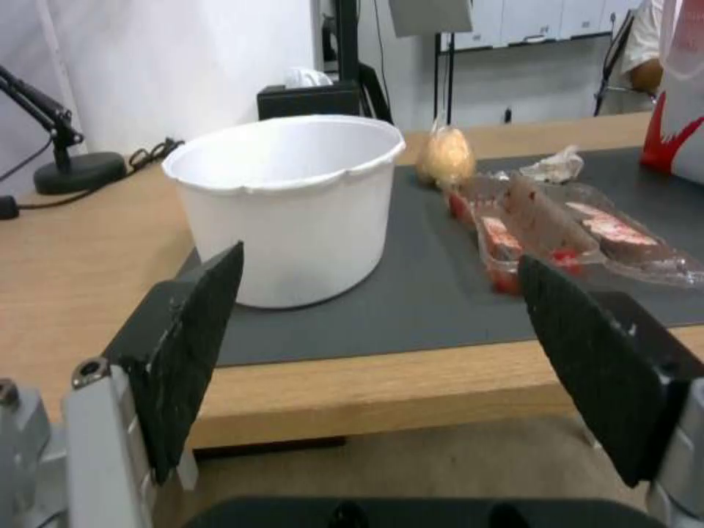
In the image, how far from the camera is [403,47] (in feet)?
8.911

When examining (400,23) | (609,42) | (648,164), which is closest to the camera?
(648,164)

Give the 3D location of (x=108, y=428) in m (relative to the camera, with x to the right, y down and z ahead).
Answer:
(-0.045, 0.023, 0.065)

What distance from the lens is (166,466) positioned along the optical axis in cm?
8.1

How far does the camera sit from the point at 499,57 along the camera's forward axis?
8.972ft

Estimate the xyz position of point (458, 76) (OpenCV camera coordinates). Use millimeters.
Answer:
(848, -1097, 2774)

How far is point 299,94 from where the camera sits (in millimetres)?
694

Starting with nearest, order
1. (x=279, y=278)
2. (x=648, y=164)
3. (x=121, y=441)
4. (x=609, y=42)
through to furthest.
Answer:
(x=121, y=441) → (x=279, y=278) → (x=648, y=164) → (x=609, y=42)

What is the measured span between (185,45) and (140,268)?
1.714 feet

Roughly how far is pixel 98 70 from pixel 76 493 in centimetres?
92.5

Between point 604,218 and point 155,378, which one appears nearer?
point 155,378

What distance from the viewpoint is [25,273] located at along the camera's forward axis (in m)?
0.404

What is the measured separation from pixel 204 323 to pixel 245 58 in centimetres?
78.8

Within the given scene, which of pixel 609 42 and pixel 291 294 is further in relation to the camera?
pixel 609 42

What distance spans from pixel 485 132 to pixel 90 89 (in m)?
0.865

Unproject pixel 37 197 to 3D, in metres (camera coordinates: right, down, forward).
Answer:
(-0.549, -0.086, 0.618)

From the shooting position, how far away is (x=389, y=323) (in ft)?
0.969

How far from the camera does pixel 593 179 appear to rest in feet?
1.686

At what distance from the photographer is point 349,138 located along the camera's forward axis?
0.426 meters

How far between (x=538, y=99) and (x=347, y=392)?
320.6 centimetres

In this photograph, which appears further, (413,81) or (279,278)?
(413,81)

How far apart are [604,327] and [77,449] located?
0.114 m

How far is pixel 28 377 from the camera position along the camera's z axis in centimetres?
27.4
